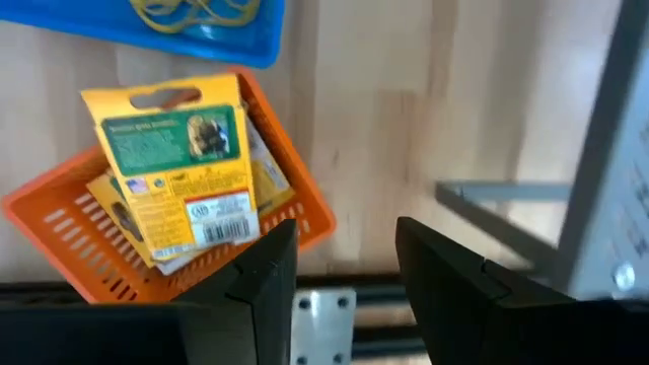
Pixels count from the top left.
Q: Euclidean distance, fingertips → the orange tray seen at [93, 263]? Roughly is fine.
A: About 7in straight-line.
